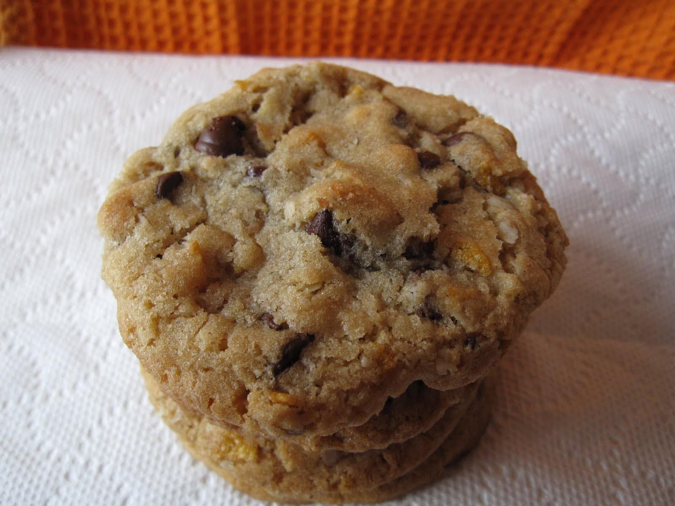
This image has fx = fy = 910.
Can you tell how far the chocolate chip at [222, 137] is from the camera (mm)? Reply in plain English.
I'd estimate 155mm.
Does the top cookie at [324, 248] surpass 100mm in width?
no
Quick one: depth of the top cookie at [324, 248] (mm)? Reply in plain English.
Estimated at 139mm.
